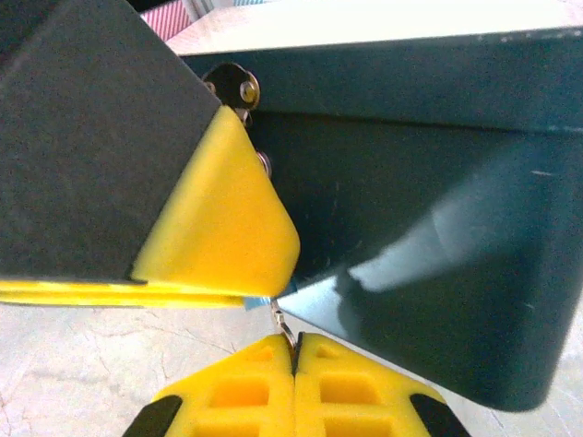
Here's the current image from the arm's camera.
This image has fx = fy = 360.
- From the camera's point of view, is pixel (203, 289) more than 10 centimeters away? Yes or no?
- no
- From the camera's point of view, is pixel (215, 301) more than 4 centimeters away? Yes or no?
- yes
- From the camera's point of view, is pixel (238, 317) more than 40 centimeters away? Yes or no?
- no
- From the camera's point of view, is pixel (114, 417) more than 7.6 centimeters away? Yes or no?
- yes
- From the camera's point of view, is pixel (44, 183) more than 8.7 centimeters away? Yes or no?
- no
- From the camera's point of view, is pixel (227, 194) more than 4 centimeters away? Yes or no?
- yes
